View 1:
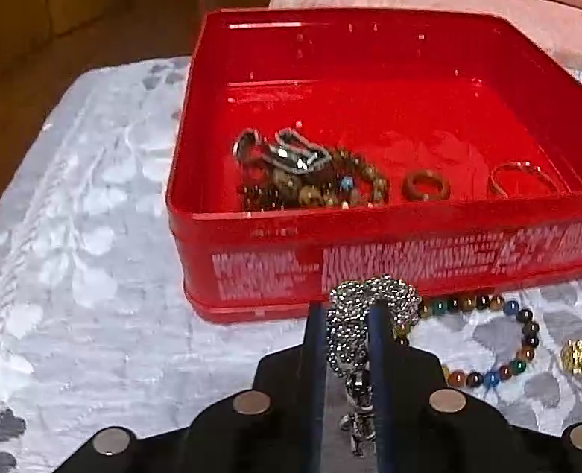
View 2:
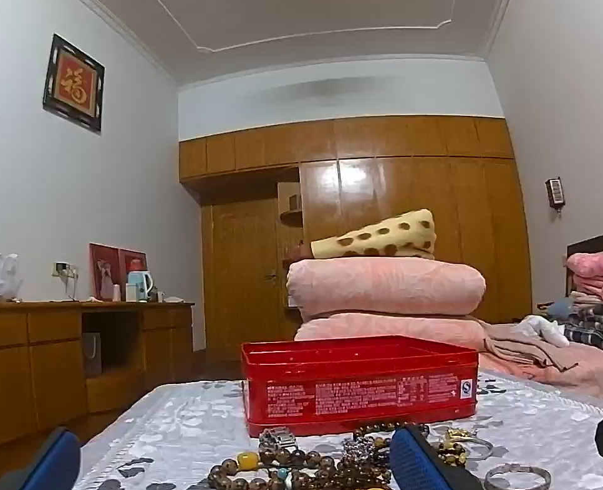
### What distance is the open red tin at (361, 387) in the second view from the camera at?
33.2 cm or so.

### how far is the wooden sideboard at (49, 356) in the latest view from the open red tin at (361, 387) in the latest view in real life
Straight line: 167.6 cm.

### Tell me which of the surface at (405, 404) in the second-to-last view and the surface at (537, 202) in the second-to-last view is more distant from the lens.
The surface at (537, 202) in the second-to-last view is the farther one.

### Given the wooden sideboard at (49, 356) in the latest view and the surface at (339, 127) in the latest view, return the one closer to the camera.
That's the wooden sideboard at (49, 356) in the latest view.

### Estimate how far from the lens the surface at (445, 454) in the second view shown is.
Roughly 22.5 cm.

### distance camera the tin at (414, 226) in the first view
17.2 cm, roughly.

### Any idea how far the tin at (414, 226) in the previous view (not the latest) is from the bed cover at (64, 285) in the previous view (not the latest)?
My estimate is 17.7 cm.

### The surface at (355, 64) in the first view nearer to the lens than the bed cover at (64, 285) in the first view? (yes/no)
no

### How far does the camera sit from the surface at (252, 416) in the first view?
It's 7.9 cm away.

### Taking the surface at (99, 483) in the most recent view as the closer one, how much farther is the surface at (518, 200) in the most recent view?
Something like 328.3 cm.

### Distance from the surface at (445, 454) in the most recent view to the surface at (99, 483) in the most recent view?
Best guess: 24.0 cm.

